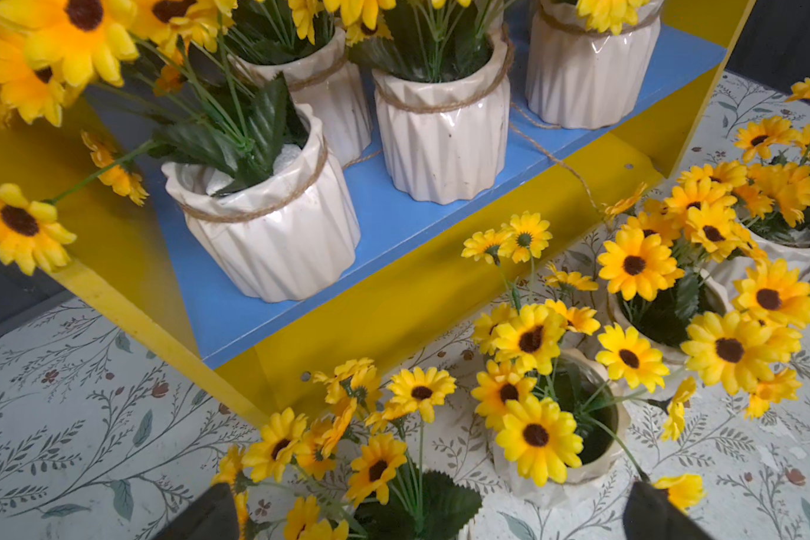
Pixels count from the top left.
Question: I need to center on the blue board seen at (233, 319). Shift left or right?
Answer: Left

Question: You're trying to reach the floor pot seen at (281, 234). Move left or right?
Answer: Left

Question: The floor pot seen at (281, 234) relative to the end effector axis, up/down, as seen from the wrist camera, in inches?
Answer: 0.5 inches up

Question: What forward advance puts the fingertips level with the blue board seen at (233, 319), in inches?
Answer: 5.7 inches

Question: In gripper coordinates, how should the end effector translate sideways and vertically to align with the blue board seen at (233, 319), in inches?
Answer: 4.7 inches left / 1.7 inches down

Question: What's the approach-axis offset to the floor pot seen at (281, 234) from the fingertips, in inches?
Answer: 5.1 inches

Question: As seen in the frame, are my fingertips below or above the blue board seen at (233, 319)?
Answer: Below

